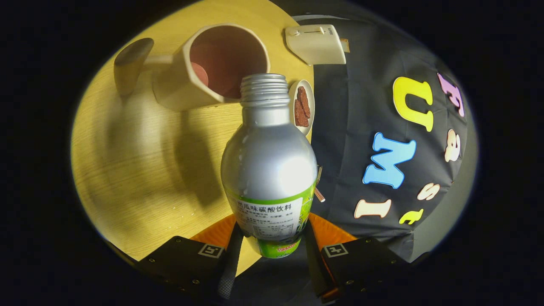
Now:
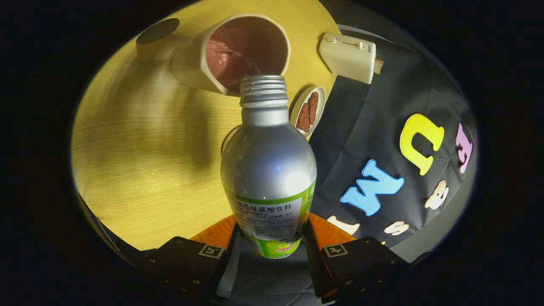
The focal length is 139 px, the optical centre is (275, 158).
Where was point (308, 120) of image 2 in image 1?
[304, 115]
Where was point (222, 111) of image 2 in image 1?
[220, 129]
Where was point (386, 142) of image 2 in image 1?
[383, 112]
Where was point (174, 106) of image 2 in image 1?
[172, 135]
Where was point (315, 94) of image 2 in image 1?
[301, 88]
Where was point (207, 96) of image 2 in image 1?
[200, 117]
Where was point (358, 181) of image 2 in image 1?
[372, 157]
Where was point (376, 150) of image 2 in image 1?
[377, 122]
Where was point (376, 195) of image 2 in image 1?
[396, 166]
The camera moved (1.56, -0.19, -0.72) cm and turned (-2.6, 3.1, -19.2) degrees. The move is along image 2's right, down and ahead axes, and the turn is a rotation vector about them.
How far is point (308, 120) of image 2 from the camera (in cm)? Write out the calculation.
Match in image 1: (304, 115)
Lens distortion: too large to triangulate
Estimated depth ≈ 47.9 cm
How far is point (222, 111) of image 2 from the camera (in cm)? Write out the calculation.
Match in image 1: (220, 129)
Lens distortion: too large to triangulate
Estimated depth ≈ 22.0 cm
